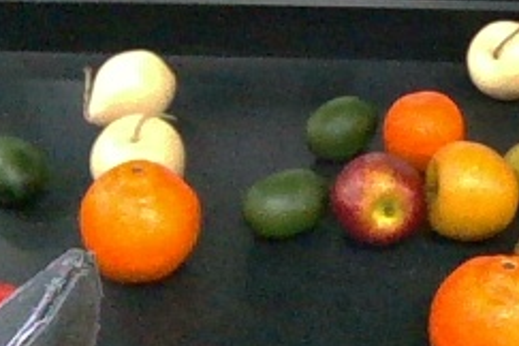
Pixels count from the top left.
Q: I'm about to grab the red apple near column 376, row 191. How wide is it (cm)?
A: 7.8 cm wide.
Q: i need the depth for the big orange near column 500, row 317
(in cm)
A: Roughly 56.3 cm from the viewpoint.
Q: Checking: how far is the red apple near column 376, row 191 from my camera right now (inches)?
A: About 27.4 in from the camera.
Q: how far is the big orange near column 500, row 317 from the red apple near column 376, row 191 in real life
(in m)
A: I'd say 0.170 m.
